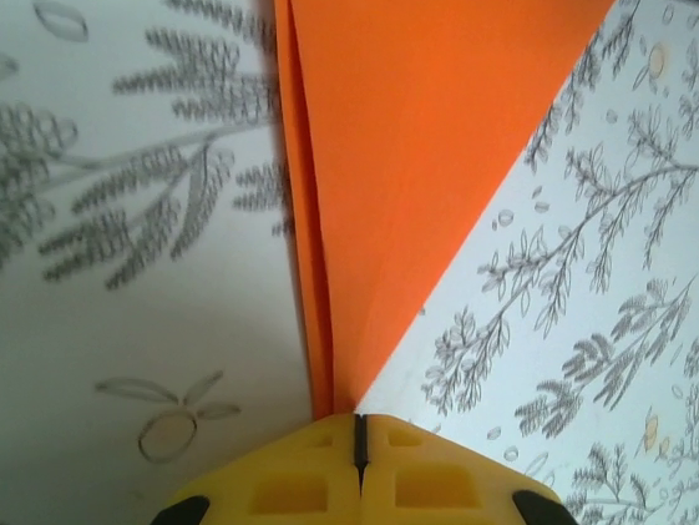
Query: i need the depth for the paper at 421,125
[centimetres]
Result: About 9.2 cm.
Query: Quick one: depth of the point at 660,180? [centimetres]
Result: About 15.5 cm.
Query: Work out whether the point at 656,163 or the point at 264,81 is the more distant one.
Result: The point at 656,163.
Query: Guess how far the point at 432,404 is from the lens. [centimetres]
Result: About 10.9 cm.
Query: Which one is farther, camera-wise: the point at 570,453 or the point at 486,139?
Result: The point at 570,453.
